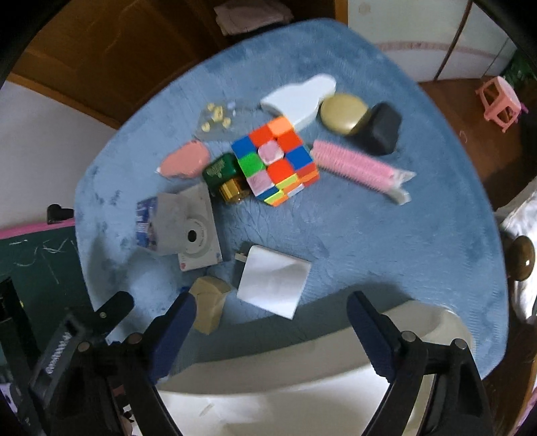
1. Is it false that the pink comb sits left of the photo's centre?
Yes
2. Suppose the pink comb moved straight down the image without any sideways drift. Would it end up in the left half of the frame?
No
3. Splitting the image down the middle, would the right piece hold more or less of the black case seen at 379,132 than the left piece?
More
